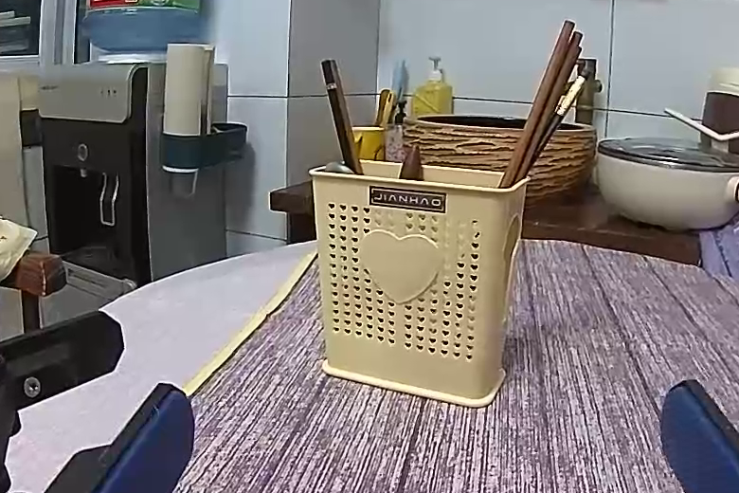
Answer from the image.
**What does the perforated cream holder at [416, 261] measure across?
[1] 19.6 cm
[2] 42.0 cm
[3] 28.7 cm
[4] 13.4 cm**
[4]

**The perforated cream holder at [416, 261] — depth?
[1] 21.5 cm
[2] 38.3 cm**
[2]

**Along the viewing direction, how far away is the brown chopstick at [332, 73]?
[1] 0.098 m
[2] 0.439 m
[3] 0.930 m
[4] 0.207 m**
[2]

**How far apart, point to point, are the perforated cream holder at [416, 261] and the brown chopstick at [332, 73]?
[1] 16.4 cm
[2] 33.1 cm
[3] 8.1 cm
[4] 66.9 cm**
[1]

